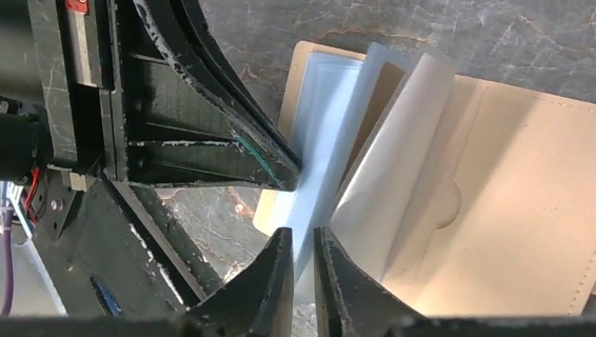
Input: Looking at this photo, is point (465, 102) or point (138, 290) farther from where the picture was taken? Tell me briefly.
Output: That would be point (138, 290).
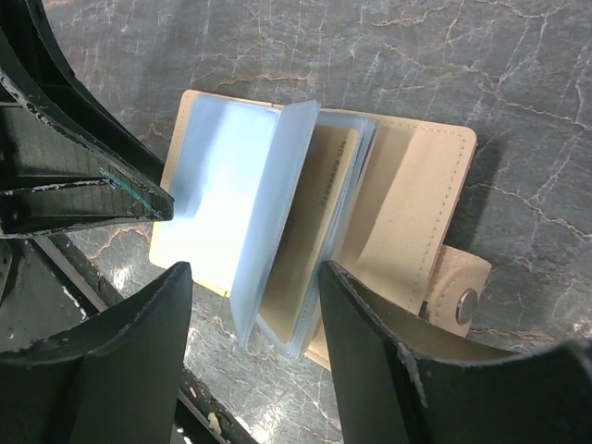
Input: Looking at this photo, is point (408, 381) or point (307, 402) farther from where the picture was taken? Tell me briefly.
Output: That would be point (307, 402).
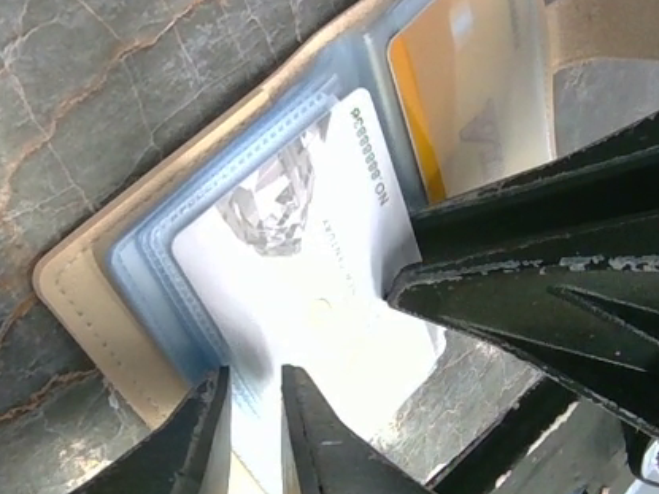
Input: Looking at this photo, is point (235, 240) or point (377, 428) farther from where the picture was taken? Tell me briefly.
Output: That would be point (377, 428).
